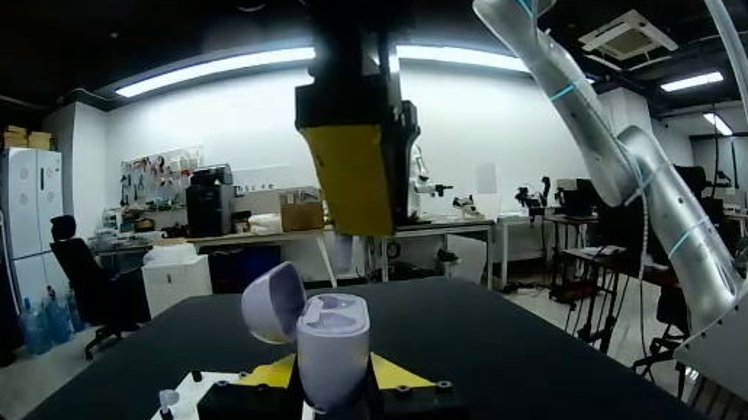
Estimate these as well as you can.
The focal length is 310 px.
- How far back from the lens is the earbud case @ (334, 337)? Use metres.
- Somewhere near 0.097 metres.
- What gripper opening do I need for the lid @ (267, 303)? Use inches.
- Maybe 0.9 inches.
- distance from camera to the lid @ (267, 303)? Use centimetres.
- I'd say 10.1 centimetres.
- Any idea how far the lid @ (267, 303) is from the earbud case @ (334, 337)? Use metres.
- Estimated: 0.025 metres.
